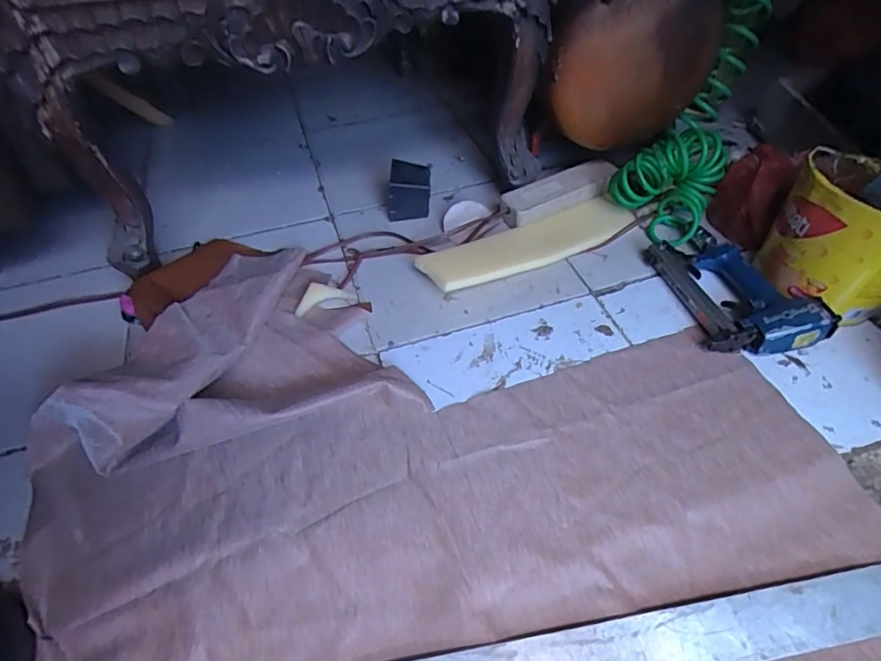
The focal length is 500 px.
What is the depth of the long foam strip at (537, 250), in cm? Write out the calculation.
Opposite edges: (429, 278), (630, 211)
Real size: about 30.6 cm
Size in the image = sqrt((630 - 429)^2 + (278 - 211)^2) = 212 px
Depth = focal length * real size / size in the image = 500 * 30.6 / 212 = 72.2 cm
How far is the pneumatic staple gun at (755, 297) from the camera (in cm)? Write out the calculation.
Opposite edges: (649, 245), (806, 347)
Real size: about 24.0 cm
Size in the image = sqrt((806 - 649)^2 + (347 - 245)^2) = 187 px
Depth = focal length * real size / size in the image = 500 * 24.0 / 187 = 64.2 cm
